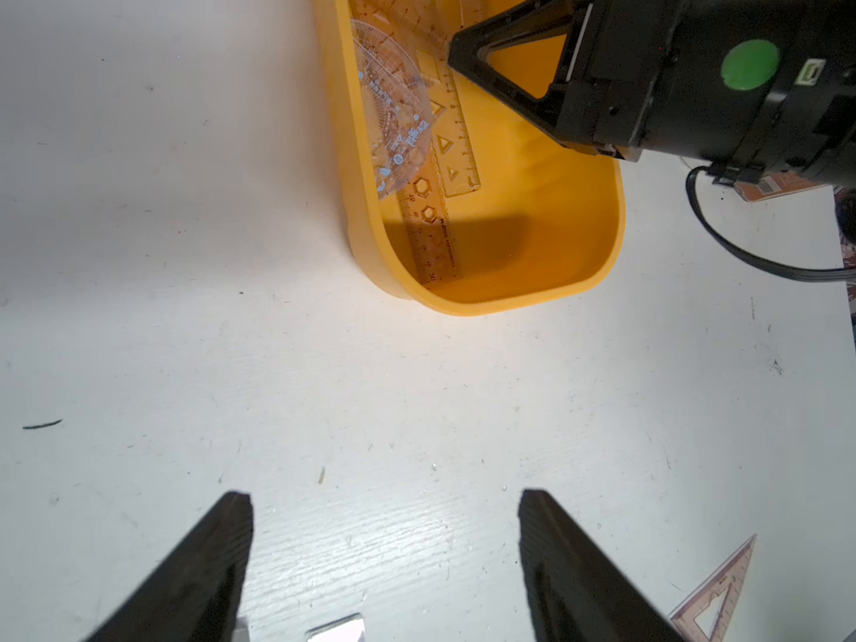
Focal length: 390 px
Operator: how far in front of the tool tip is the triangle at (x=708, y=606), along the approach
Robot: 4.6 inches
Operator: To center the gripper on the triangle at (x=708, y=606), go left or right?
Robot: Right
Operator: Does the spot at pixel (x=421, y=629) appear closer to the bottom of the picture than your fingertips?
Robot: Yes
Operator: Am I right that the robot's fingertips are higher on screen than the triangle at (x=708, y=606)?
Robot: Yes
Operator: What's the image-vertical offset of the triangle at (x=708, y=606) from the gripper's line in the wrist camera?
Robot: Down by 11.4 inches
